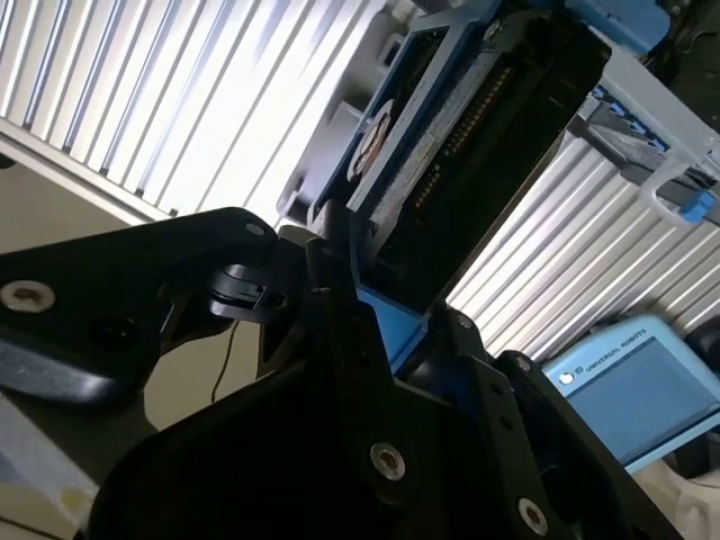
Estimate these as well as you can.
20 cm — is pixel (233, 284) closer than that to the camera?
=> Yes
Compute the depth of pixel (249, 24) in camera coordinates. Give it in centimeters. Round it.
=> Approx. 40 cm
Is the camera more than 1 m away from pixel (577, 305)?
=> No
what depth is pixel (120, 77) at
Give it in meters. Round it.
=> Approx. 0.42 m
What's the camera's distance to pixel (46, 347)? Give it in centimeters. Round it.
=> Approx. 6 cm
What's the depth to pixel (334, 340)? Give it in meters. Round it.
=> Approx. 0.08 m
